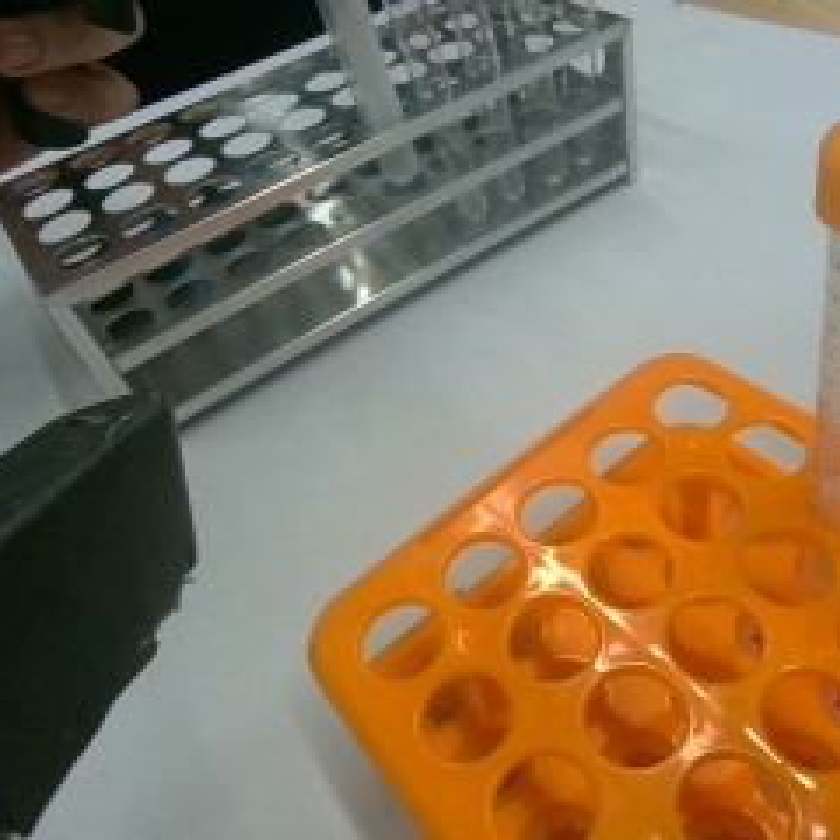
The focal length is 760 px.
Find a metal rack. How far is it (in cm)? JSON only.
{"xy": [204, 309], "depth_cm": 26.6}
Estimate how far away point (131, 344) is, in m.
0.258
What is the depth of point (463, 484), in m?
0.247
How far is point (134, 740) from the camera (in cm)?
20.4
